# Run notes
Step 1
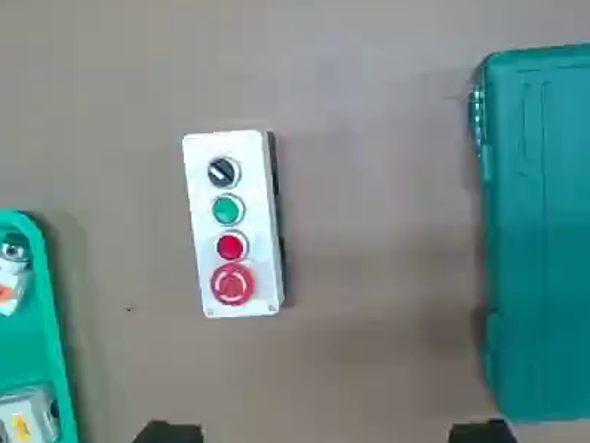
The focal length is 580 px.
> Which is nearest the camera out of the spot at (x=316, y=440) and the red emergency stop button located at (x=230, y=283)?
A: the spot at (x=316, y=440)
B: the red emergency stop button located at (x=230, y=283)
B
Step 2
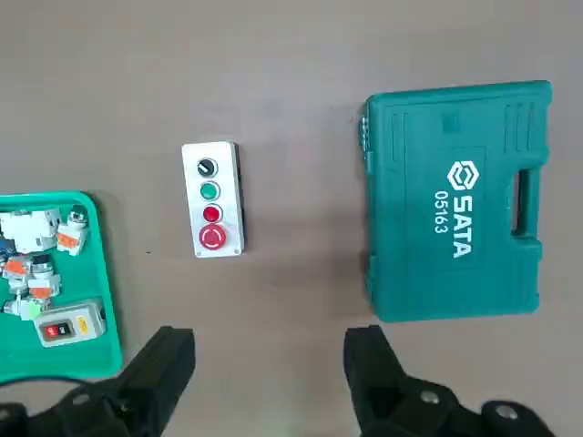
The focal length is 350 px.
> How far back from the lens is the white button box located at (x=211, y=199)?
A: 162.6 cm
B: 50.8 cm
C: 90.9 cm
B
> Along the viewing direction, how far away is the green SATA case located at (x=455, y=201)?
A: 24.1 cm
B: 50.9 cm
B
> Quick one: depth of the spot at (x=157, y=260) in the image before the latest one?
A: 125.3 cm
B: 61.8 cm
B
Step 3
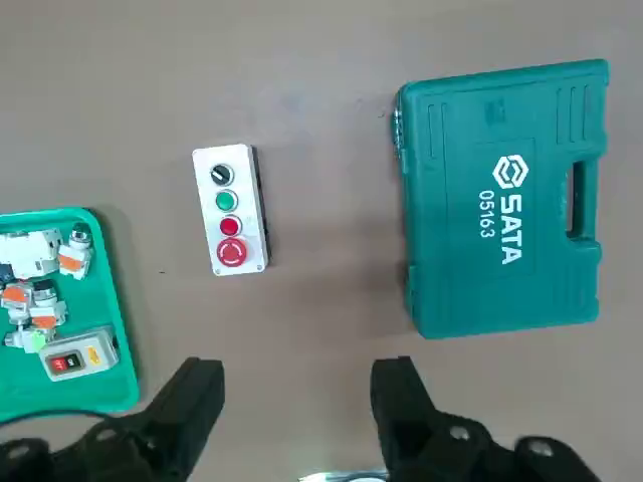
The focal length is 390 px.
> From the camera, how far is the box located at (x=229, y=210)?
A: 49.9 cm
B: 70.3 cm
A
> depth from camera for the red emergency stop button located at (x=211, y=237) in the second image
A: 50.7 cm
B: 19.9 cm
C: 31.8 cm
A
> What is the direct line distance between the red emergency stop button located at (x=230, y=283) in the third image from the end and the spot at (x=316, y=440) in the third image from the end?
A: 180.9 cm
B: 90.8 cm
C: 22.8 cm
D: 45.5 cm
C
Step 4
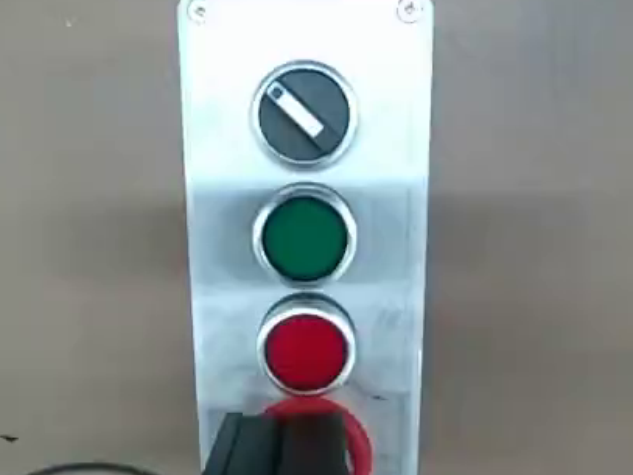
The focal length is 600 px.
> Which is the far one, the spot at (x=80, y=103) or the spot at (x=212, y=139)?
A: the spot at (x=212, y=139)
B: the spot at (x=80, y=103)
B
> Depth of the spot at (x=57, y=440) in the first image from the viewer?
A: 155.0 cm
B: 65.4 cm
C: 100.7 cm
B
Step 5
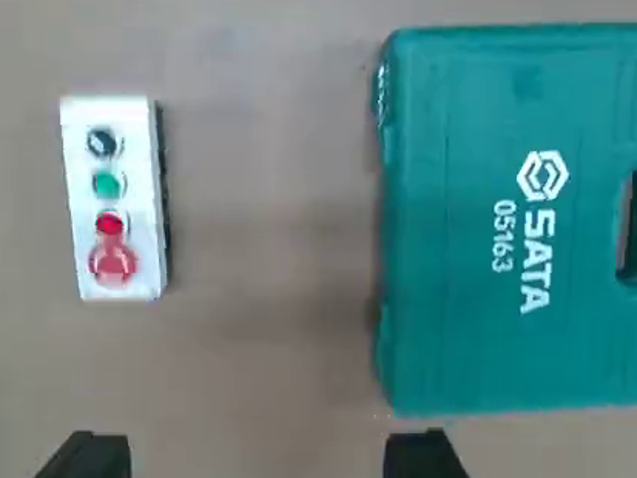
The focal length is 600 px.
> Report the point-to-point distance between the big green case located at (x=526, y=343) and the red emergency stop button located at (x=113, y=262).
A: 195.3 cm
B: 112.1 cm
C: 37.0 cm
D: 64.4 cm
C
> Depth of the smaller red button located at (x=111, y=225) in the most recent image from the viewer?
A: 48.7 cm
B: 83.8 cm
A
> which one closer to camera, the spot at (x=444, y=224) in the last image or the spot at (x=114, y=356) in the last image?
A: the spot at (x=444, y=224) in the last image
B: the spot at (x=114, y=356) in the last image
A
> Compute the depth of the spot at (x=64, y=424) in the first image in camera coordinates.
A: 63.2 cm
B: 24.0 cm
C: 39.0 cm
A
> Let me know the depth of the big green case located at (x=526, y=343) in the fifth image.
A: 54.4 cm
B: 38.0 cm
A
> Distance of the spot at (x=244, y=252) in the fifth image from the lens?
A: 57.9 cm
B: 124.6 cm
A
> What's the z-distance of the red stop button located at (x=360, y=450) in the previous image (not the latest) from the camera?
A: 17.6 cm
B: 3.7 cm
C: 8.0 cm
A
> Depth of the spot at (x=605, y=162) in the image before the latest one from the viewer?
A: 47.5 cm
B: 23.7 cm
B
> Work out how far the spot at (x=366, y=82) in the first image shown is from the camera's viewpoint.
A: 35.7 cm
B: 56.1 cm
B
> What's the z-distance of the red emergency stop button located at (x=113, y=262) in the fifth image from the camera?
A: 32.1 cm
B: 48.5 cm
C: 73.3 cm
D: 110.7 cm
B
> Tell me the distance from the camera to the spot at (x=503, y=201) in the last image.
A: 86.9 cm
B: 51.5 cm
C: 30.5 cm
B
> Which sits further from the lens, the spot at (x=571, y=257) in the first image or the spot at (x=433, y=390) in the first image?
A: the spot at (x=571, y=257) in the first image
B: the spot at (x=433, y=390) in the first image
B
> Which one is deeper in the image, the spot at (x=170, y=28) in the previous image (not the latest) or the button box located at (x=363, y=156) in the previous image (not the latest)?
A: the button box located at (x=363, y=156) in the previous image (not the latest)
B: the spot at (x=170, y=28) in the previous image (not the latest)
B
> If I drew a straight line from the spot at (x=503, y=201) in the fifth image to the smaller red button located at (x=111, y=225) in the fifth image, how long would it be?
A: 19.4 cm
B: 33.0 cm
B
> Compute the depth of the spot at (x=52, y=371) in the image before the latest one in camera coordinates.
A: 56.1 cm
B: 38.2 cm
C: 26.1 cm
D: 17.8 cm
C
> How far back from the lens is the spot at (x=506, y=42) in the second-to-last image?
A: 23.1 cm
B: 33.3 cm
A
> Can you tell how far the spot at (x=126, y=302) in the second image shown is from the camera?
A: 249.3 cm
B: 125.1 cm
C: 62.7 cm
C
